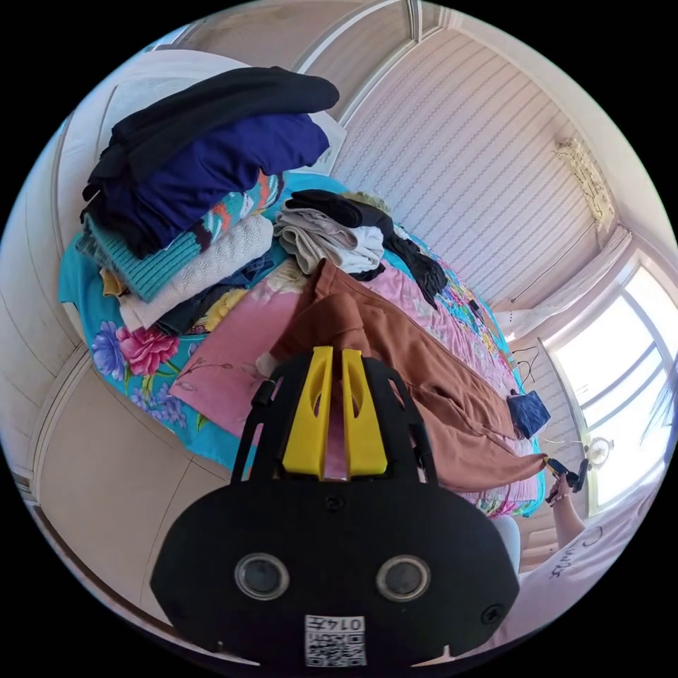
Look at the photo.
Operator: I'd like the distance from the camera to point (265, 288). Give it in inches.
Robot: around 15.0 in
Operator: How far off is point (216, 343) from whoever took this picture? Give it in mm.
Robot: around 278 mm
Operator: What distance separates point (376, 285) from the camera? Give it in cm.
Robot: around 62.8 cm
